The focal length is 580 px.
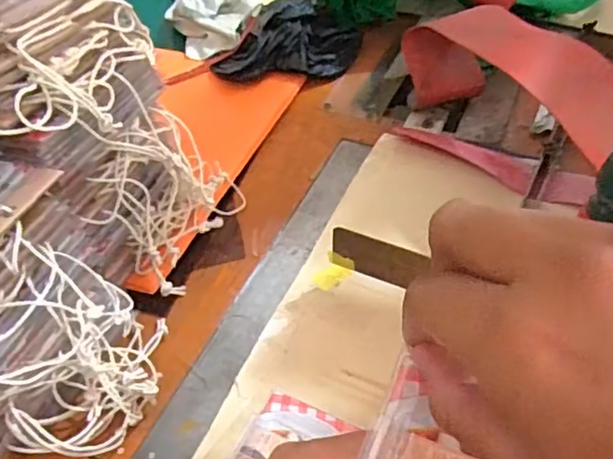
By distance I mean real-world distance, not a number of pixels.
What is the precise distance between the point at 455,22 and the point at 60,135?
1.232 ft

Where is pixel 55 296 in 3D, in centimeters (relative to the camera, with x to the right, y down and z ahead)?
(-16.5, 4.5, 38.9)

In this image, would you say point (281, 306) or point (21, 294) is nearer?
point (21, 294)

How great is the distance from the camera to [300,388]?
1.440 ft

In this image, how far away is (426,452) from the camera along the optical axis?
0.222 metres

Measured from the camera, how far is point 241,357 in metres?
0.468

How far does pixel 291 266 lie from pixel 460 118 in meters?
0.290

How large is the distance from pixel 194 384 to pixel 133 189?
0.171 meters

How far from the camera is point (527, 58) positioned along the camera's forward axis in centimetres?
49.3

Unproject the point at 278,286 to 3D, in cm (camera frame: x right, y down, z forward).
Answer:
(-2.5, 5.1, 51.2)

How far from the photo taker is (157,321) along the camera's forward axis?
1.634ft

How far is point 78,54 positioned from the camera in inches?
15.77

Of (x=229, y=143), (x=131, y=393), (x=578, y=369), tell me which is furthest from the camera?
(x=229, y=143)

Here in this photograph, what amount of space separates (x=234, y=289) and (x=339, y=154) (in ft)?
0.663

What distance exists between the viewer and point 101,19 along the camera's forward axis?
418mm

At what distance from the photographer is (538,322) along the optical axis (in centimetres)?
14.5

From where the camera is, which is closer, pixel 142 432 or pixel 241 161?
pixel 142 432

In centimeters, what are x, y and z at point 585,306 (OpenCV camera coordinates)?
(7.1, 2.0, 14.4)

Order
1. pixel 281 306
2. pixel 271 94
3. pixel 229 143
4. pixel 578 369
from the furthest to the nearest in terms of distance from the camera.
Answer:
pixel 271 94 → pixel 229 143 → pixel 281 306 → pixel 578 369

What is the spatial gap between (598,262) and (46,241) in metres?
0.353

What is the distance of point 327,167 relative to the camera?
619 millimetres

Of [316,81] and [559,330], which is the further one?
[316,81]

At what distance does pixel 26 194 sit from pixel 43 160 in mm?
28
